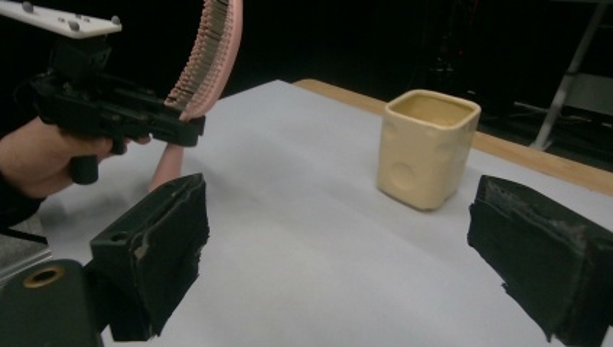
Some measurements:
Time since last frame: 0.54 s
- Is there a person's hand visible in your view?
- Yes, on the left.
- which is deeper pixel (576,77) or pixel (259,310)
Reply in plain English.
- In terms of distance to the camera, between pixel (576,77) and pixel (259,310) the larger belongs to pixel (576,77).
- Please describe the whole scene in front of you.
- A cream, square-mouthed cup with round dimples stands on a white-topped table. On the left, a hand holds a black handheld device that is gripping a pink hairbrush. The dark jaws of my own gripper show at the lower left and right, and the background is mostly dark.
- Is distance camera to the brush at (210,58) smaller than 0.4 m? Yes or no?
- Yes
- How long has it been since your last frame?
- It has been 0.54 s since my last frame.
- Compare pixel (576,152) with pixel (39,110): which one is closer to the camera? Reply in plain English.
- Looking at pixel (576,152) and pixel (39,110), the camera sits closer to pixel (39,110).
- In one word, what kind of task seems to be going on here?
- Manipulation
